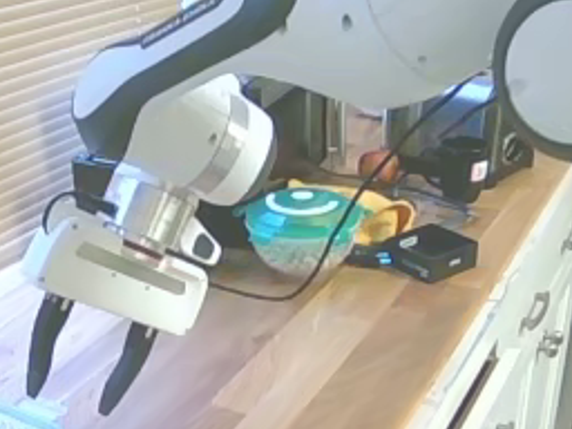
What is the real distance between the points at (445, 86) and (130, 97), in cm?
23.6
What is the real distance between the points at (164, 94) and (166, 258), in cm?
23.1
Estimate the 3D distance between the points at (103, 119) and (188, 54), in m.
0.103
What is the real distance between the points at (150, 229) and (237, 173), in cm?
11.4
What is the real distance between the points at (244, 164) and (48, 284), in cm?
20.6
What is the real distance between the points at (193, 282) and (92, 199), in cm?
14.4
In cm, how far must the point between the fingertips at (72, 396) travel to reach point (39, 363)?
5.7
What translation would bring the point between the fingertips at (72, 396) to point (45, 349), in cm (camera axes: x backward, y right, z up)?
4.4, -1.8, 4.8
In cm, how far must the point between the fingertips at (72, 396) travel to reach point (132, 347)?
7.6
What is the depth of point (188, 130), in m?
0.711
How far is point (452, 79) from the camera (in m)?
0.558
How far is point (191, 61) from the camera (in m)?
0.620
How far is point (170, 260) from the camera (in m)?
0.861
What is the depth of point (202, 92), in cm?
72.0
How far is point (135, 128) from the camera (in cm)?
69.4
